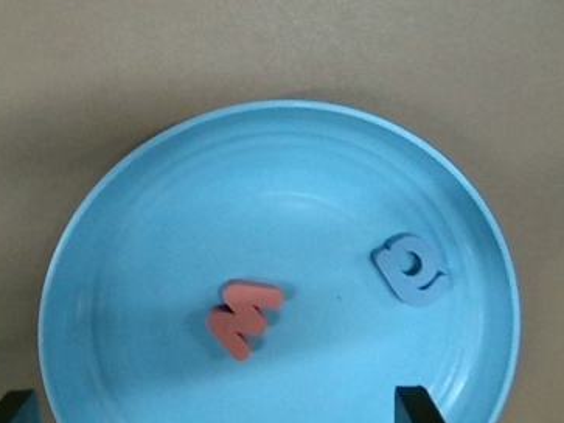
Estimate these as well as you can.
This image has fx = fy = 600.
[request] If the camera had to face away from the grey-blue letter at [410, 272], which way would it rotate, right or left?
[reply] left
[request] Is the grey-blue letter at [410, 272] inside a full-height crop that spans from the image's right edge to the gripper?
[reply] yes
